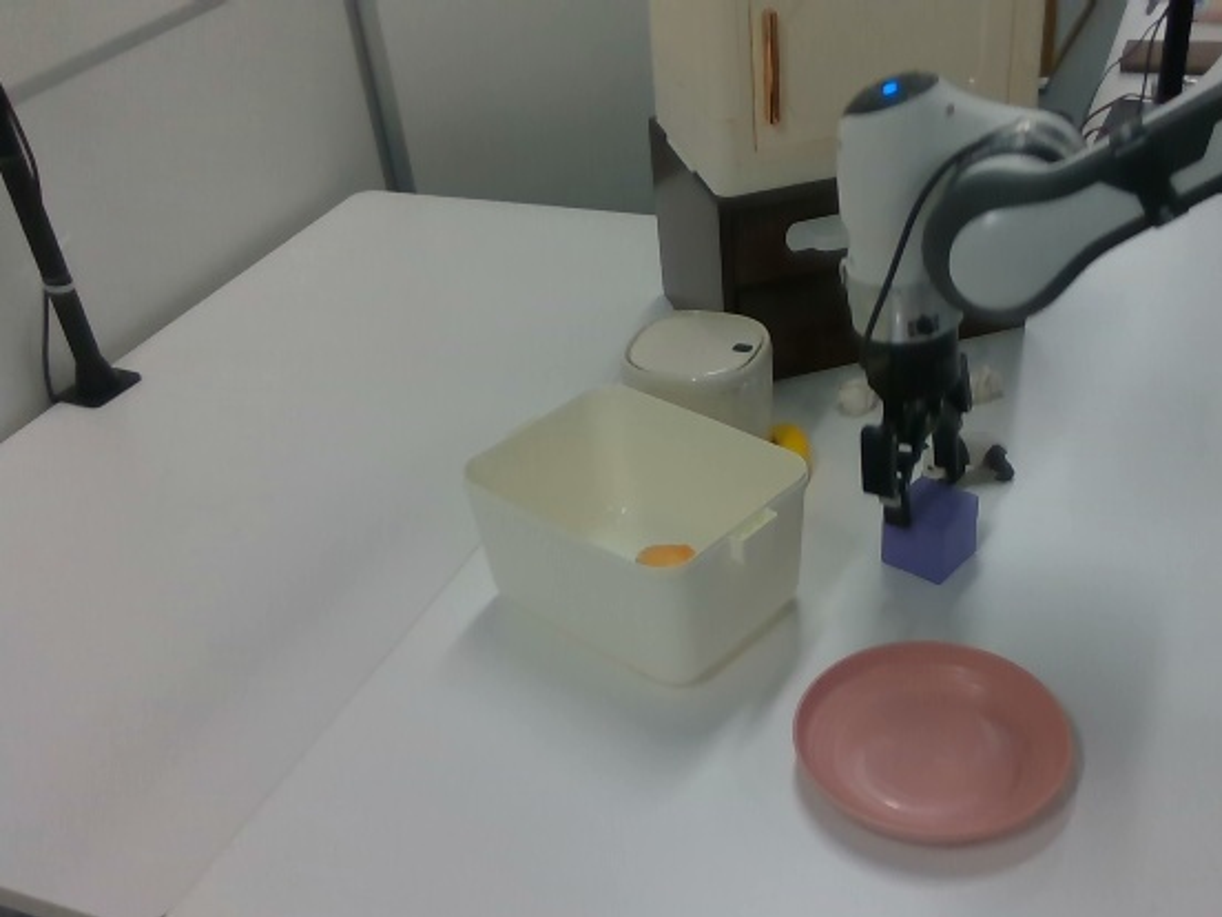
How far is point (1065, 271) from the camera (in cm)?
87.1
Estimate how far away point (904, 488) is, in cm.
108.4
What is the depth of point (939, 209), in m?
0.883
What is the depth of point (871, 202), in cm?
95.9
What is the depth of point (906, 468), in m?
1.080
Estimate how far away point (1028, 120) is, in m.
0.936
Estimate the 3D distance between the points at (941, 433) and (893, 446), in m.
0.120
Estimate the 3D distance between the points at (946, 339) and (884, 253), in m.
0.092
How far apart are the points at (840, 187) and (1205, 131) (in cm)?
26.5
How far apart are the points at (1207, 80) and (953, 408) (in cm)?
36.1
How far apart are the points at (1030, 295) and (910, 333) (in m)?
0.144
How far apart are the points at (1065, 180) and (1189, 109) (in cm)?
8.1
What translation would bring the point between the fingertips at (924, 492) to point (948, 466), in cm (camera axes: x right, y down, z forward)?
2.5, -2.4, 2.4
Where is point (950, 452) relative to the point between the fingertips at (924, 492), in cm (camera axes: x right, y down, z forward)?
2.5, -3.5, 1.5
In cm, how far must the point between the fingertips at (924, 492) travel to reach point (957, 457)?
4.6
